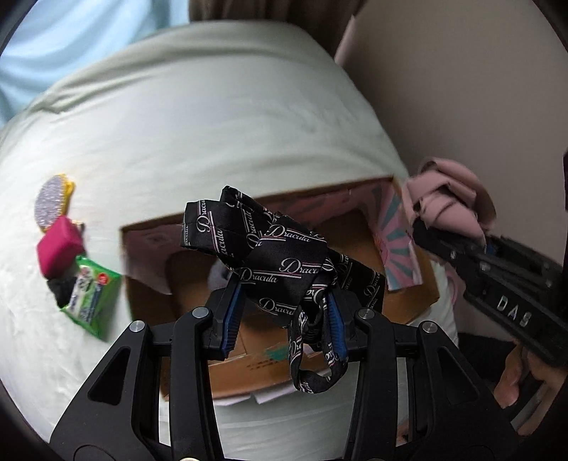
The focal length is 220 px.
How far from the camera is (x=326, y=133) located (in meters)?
0.35

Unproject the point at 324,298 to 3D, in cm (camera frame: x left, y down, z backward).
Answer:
(-1.7, 3.2, -8.9)

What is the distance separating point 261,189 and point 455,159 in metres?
0.45

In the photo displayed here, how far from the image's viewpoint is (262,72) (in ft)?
1.24

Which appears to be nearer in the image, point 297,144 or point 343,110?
point 297,144

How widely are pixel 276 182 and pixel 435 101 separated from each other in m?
0.45

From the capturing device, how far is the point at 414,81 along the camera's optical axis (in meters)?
0.40

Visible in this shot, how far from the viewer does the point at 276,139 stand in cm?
33.2

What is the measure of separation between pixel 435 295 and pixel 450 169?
16.4cm

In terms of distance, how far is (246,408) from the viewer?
0.659 ft

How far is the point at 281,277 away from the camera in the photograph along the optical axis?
8.9 cm

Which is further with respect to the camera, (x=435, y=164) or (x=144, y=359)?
(x=435, y=164)

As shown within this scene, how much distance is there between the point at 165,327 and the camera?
70mm

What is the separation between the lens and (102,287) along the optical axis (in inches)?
7.91

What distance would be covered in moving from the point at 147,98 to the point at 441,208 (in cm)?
47.2

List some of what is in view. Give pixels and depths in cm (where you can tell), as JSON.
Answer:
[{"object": "open cardboard box", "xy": [249, 369], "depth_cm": 17.4}, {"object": "green wipes pack", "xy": [92, 301]}, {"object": "glittery brush", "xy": [53, 198]}, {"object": "pale green bed sheet", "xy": [213, 124], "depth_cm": 32.2}, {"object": "magenta pouch", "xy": [59, 248]}, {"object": "pink cloth", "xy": [447, 205], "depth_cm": 9.5}]

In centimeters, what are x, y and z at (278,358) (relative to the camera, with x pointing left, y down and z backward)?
(0.5, 13.5, -18.7)

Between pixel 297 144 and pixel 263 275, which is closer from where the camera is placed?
pixel 263 275
